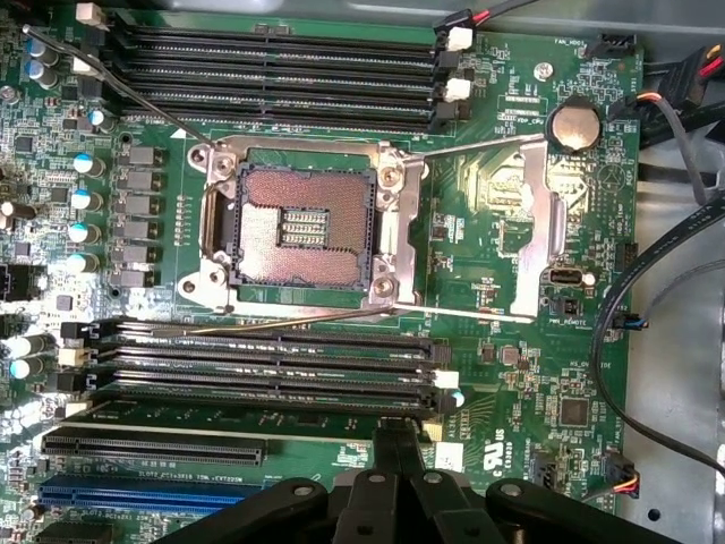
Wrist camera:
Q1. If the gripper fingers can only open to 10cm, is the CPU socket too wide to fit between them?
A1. Nope

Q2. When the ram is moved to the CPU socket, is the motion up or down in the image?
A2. Up

